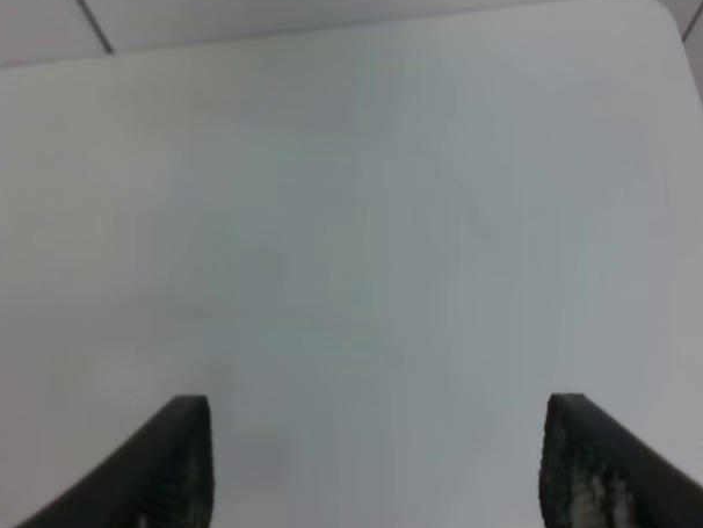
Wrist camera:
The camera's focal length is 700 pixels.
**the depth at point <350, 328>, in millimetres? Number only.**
382

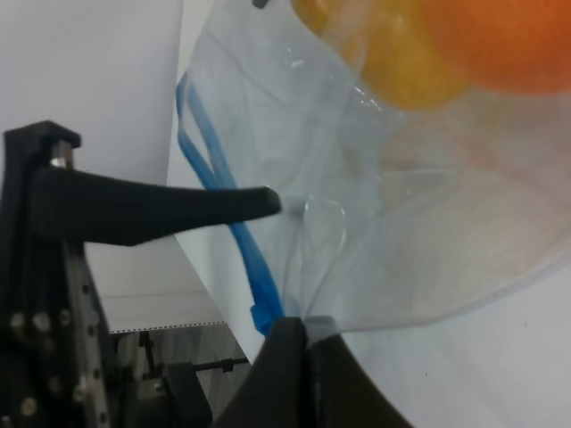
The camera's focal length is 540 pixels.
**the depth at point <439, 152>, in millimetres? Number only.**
275

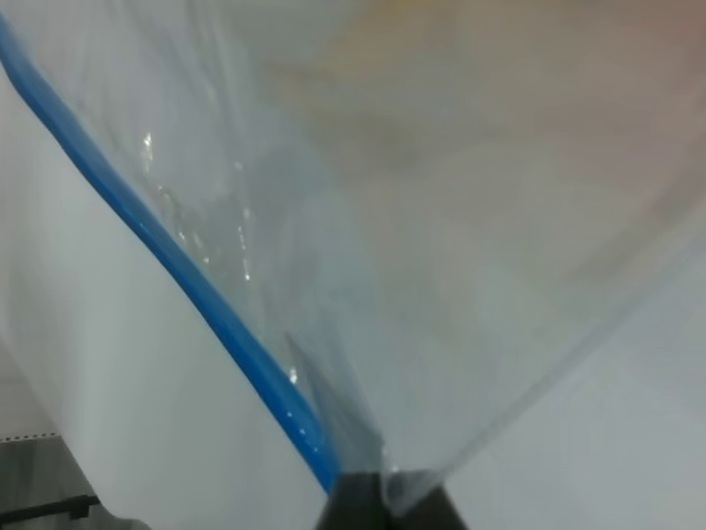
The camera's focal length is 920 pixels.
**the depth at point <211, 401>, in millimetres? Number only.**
359

